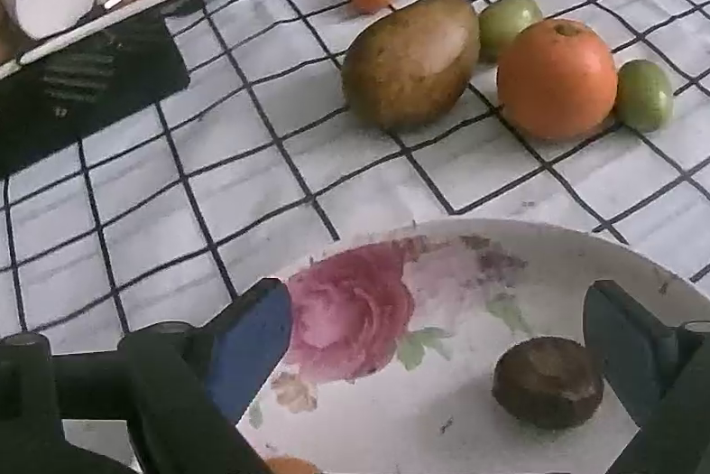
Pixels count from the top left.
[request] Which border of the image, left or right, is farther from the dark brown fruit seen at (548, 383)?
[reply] left
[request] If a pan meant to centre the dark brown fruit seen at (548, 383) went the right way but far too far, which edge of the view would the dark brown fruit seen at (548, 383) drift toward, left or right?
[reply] left
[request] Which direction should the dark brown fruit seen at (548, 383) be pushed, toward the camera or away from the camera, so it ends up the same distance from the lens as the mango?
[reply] away from the camera
